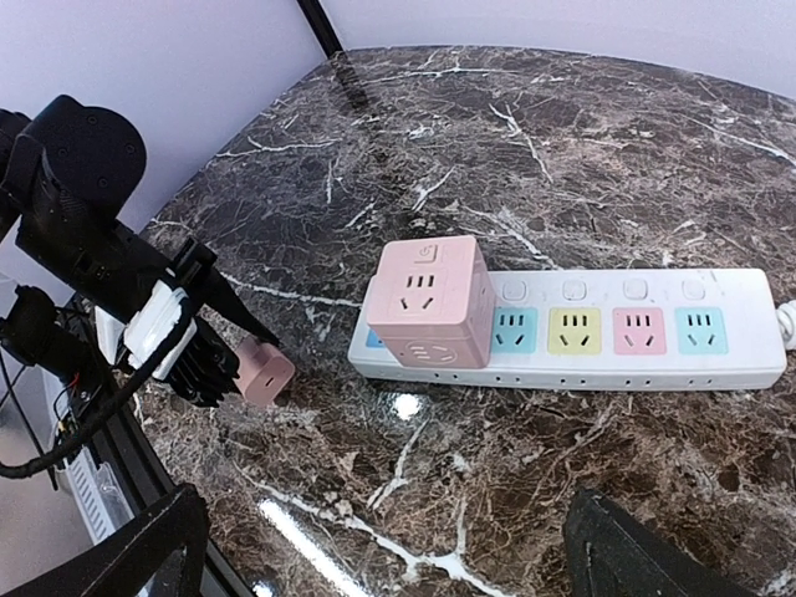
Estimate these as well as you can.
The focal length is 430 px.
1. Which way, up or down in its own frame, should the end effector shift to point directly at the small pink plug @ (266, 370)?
Down
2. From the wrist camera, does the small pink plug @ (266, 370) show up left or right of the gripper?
Left
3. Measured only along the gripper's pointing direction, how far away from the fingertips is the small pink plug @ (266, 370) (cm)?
Approximately 18.0 centimeters
